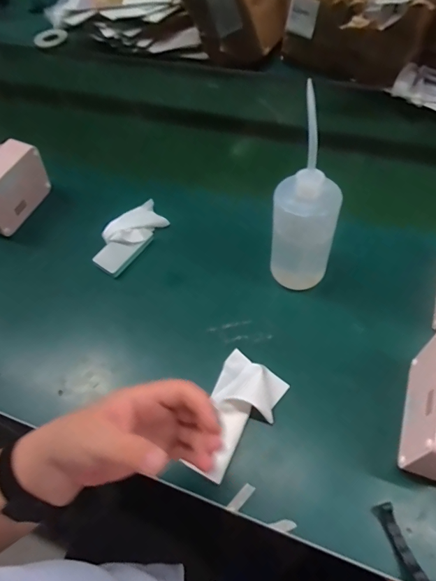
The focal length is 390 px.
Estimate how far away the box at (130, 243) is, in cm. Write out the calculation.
Edge pixels: (154, 203), (94, 263)
True size ≈ 13.1 cm
Size in pixels = √((154 − 94)² + (263 − 203)²) = 85 px
Depth = focal length × true size / size in pixels = 390 × 13.1 / 85 = 60.1 cm
